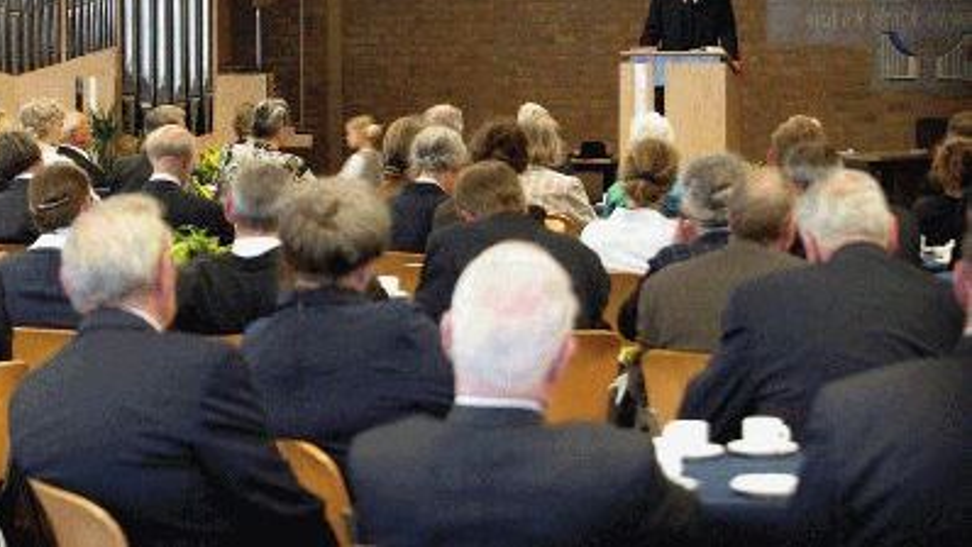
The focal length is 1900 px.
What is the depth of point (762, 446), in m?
3.879
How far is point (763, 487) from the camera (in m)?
3.561
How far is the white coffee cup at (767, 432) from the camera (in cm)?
392.8
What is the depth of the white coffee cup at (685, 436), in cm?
396.9
